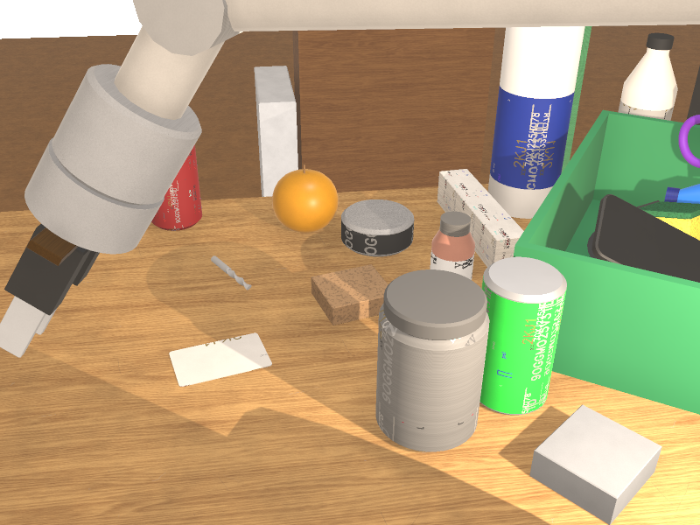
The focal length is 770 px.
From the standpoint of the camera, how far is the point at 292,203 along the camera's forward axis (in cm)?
87.9

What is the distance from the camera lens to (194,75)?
42.4 centimetres

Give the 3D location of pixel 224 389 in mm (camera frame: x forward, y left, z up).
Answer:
(677, 111, -112)

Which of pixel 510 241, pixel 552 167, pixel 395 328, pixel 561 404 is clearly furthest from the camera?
pixel 552 167

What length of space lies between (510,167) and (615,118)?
14.3cm

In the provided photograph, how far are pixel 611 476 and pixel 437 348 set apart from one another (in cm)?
15.6

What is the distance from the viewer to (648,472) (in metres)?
0.580

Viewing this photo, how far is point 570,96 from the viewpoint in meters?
0.892

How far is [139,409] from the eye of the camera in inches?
25.78

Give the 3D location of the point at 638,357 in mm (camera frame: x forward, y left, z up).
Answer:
(654, -246, -81)

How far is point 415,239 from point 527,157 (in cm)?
16.6

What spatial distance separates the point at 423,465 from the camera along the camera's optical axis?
60.1 centimetres

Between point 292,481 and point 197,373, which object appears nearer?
point 292,481

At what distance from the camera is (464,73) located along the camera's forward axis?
8.577 ft

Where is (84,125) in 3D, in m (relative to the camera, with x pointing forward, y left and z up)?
(0.419, 0.145, 0.075)

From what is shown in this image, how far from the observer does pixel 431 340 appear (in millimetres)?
556

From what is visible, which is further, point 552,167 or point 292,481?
point 552,167

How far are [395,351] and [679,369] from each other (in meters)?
0.254

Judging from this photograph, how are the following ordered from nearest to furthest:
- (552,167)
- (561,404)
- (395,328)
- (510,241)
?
(395,328), (561,404), (510,241), (552,167)

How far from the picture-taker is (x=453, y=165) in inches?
109.84

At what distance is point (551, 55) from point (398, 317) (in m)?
0.442

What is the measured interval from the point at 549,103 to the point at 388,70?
1754 mm

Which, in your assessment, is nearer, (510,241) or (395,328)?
(395,328)
